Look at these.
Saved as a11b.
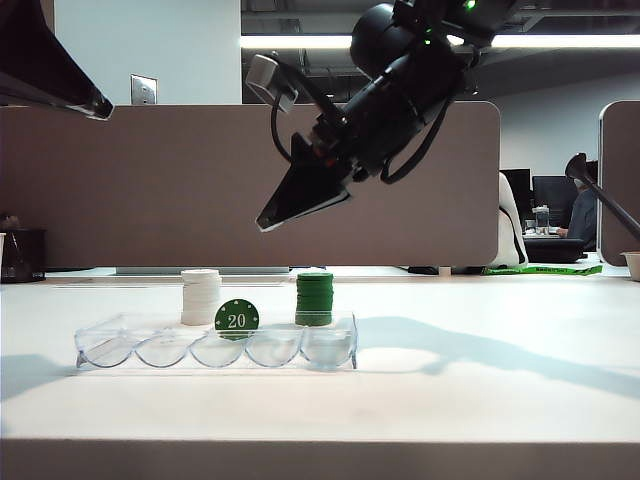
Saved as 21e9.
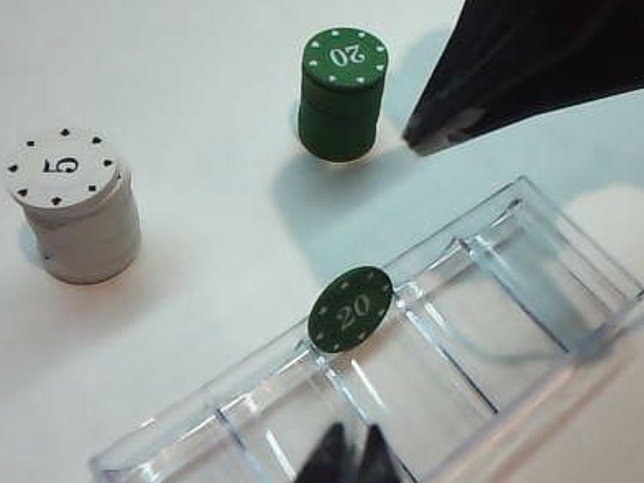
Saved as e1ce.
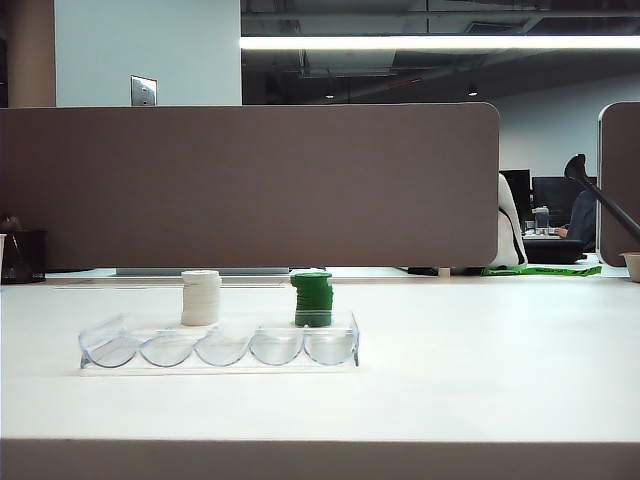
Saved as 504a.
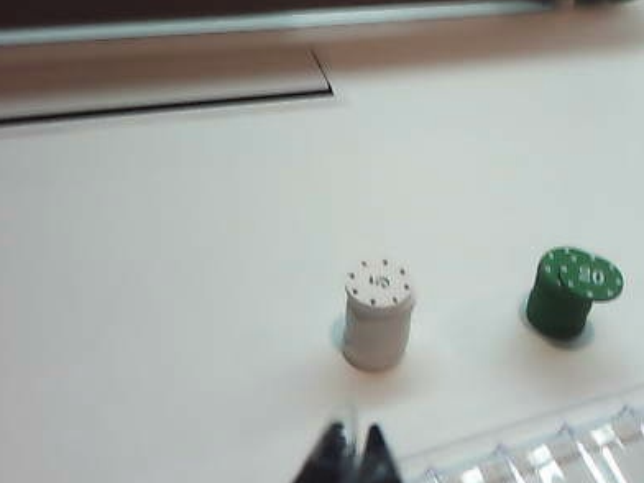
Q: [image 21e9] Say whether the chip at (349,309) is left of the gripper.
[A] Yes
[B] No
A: A
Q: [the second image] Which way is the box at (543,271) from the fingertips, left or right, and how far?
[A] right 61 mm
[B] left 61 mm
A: A
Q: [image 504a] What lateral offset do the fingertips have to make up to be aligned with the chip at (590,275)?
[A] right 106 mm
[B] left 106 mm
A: A
